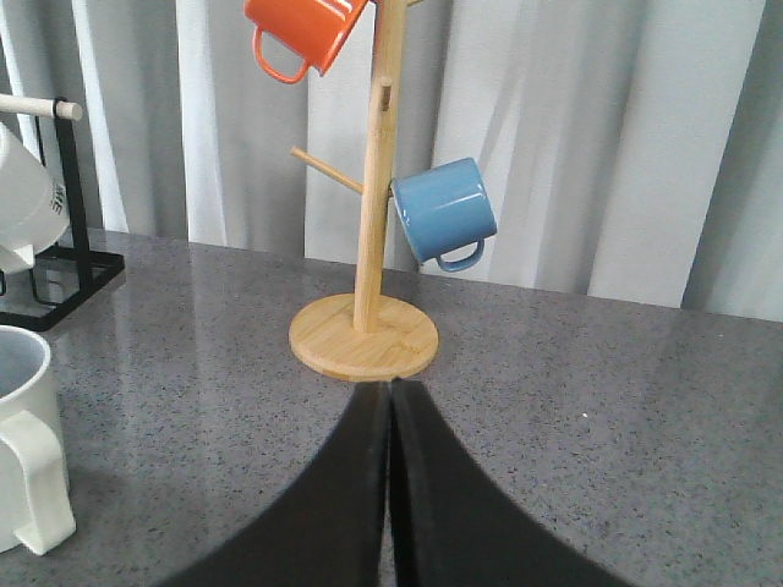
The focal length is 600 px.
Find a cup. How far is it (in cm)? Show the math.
Location: (37, 516)
Endpoints: (37, 335), (37, 554)
Apparent size = 554 - 335 = 219 px
True size: about 11.3 cm
Distance = focal length * true size / apparent size = 600 * 11.3 / 219 = 31.0 cm
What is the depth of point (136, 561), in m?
0.33
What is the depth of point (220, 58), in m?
0.60
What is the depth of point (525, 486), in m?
0.40
